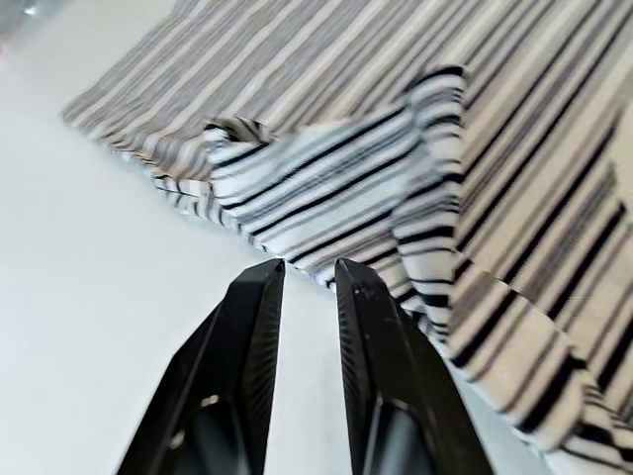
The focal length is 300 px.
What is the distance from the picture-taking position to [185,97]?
0.258 meters

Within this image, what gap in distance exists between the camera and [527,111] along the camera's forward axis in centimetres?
15.8

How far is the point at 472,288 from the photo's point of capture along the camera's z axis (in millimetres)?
127

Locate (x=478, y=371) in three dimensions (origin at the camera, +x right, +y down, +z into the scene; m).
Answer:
(0.061, 0.045, 0.114)

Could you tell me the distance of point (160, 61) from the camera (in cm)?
29.6

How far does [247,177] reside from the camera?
6.40 inches

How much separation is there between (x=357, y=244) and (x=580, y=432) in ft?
0.354

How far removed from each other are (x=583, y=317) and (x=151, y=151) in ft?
0.930

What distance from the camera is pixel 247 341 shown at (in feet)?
0.202

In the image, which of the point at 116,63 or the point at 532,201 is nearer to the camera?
the point at 532,201

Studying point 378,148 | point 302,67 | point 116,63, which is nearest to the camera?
point 378,148

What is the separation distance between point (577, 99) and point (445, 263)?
0.382 ft

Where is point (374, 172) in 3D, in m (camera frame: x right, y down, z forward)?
(0.028, -0.041, 0.150)

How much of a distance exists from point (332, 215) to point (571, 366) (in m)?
0.115

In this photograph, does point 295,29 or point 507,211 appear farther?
point 295,29

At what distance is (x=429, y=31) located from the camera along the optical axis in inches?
7.97

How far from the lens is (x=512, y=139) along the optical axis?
0.505 ft

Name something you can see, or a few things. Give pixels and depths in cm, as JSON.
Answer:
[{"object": "folded sleeve", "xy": [326, 177], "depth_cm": 15.4}]
